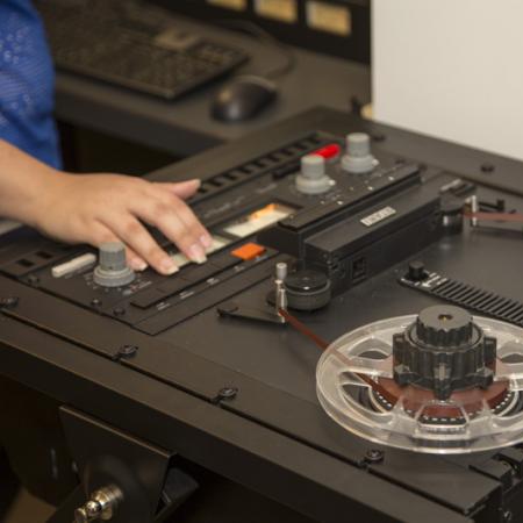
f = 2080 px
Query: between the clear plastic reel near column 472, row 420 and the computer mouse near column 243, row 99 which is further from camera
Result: The computer mouse is further.
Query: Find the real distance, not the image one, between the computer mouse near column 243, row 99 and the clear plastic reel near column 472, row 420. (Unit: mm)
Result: It's about 734 mm.
